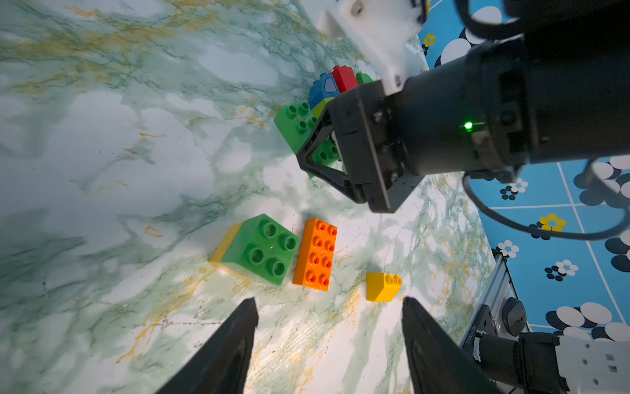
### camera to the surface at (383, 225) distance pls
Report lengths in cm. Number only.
33.2

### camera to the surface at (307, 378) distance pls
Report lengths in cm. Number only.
21.1

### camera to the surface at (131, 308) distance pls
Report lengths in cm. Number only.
14.9

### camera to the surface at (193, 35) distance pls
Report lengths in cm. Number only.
21.7

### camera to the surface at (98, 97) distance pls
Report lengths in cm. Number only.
16.2

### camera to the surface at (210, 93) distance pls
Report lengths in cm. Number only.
21.4

